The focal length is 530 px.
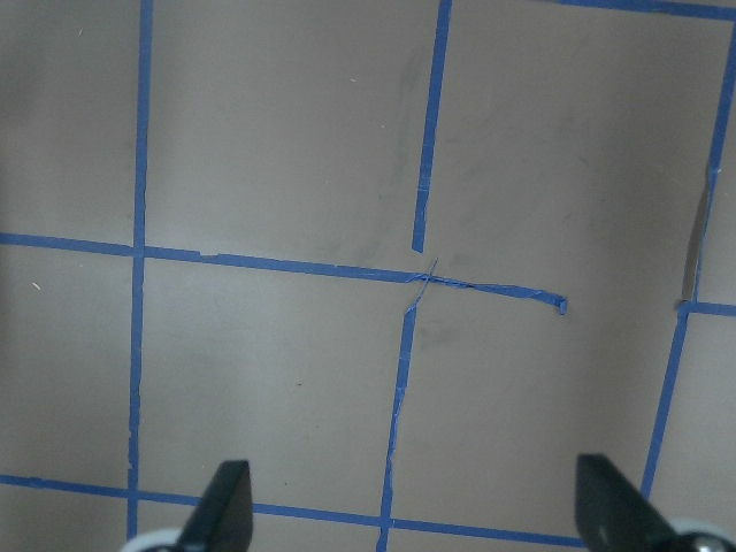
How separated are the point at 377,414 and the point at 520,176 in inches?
9.76

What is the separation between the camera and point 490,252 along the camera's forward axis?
0.47 meters

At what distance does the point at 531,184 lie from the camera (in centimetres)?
45.3

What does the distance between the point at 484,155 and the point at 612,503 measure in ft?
1.19

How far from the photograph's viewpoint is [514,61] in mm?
437

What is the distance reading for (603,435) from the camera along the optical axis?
492 mm

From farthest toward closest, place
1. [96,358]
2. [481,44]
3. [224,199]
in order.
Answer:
[96,358] > [224,199] > [481,44]

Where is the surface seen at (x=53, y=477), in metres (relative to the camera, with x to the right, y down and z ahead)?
(-0.310, 0.198, 0.521)

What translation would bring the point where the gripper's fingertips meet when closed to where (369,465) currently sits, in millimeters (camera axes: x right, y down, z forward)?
(-12, 121, 345)

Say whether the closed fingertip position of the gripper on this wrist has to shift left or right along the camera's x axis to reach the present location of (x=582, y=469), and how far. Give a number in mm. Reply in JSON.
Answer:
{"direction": "right", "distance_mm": 44}

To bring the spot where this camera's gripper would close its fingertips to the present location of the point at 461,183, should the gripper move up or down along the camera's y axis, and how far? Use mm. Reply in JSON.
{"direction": "up", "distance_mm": 136}

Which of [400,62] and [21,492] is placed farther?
[21,492]

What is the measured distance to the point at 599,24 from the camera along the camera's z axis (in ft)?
1.41

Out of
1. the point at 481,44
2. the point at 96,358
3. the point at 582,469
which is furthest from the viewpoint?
the point at 96,358

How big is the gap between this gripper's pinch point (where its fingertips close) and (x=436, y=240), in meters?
0.32

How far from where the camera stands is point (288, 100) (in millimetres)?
448

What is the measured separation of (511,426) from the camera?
0.49 meters

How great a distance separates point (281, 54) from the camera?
44.2 centimetres

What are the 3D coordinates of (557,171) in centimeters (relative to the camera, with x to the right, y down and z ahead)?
(15.7, -8.8, 45.1)

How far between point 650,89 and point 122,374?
0.53m

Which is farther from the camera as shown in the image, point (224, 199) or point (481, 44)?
point (224, 199)

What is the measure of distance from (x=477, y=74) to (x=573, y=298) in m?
0.21

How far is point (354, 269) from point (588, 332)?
0.21m

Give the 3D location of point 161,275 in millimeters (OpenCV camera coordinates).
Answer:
(-187, -1, 479)

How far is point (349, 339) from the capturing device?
0.48m

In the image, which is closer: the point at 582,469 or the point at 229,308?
the point at 582,469

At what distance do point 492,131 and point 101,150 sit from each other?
0.33 meters
